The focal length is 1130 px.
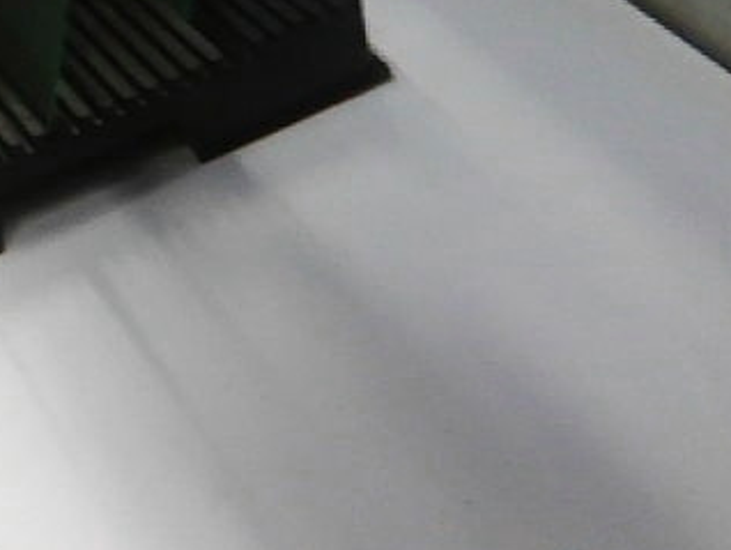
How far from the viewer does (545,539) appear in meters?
0.344

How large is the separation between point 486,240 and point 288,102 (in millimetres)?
100

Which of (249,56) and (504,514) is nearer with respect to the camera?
(504,514)

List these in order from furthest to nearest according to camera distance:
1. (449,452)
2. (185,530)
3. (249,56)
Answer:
(249,56) > (449,452) > (185,530)

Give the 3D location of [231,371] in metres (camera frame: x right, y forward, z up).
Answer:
(-0.045, 0.380, -0.033)

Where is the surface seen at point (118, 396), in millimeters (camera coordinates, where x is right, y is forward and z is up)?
(-83, 371, -41)

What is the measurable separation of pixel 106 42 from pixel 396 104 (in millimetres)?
119

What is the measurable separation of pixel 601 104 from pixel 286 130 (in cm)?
12.6

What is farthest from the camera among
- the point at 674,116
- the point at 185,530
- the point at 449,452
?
the point at 674,116

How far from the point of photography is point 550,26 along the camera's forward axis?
50.5 centimetres

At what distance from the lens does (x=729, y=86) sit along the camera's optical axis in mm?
481

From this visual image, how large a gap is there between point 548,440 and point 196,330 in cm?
12.4

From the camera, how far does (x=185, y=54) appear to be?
43.3 centimetres

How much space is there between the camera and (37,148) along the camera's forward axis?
0.402m

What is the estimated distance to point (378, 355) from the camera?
387 mm

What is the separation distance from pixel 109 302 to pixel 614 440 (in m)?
0.178

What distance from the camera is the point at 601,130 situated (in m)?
0.463

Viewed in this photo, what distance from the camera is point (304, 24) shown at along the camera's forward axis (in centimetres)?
44.8

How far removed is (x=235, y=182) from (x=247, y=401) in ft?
0.340

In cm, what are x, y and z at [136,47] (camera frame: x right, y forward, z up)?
(-8.8, 43.7, 8.8)

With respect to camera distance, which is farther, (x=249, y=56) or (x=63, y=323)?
(x=249, y=56)

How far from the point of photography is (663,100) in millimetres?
475
